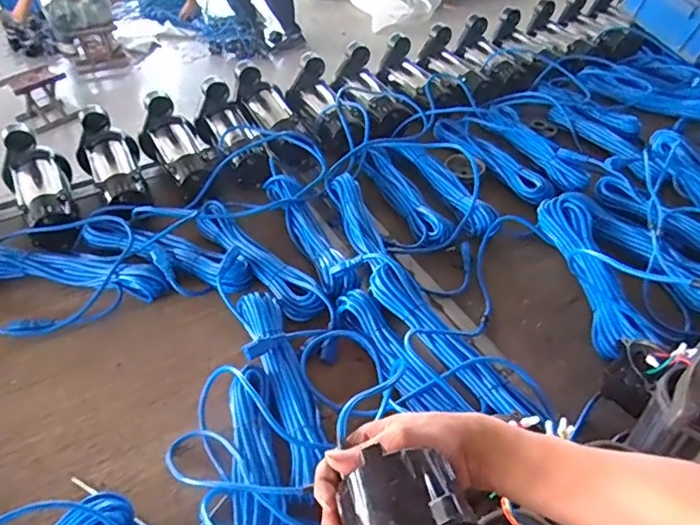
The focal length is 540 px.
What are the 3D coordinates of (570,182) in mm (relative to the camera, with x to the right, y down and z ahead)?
(465, -168, 1133)

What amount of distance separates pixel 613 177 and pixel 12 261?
1.17 m

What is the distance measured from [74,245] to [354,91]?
0.76 metres

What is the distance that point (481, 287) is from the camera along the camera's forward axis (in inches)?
36.81

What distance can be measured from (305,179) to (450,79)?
500mm

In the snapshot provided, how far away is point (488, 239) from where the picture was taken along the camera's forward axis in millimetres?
1017

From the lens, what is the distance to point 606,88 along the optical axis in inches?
57.71

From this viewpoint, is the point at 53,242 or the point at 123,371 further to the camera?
the point at 53,242

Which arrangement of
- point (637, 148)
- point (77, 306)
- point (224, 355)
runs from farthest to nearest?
point (637, 148), point (77, 306), point (224, 355)

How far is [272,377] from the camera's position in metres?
0.77

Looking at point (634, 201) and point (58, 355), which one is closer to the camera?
point (58, 355)

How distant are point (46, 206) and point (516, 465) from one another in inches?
37.99

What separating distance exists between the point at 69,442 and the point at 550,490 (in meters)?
0.65

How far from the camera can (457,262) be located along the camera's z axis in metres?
1.00

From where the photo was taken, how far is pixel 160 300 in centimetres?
94.2

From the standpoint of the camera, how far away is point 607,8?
173.5cm

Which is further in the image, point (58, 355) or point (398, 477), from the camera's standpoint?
point (58, 355)

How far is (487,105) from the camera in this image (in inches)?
53.25

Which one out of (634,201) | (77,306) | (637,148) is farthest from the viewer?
(637,148)

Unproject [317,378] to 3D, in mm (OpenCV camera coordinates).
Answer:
(-47, 169, 794)

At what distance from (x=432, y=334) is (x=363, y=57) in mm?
866

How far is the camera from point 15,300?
950 mm

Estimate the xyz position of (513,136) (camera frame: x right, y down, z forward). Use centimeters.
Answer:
(38.7, -29.6, 126.8)
